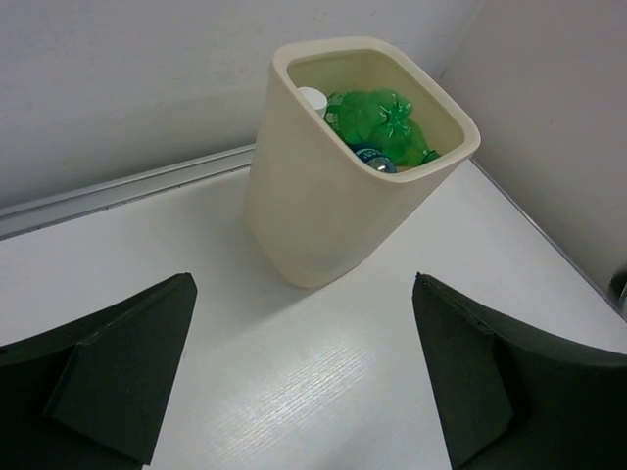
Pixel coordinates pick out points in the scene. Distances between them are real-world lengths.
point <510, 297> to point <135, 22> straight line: 27.8 inches
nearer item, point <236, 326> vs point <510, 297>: Point <236, 326>
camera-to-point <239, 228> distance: 22.7 inches
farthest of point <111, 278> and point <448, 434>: Point <111, 278>
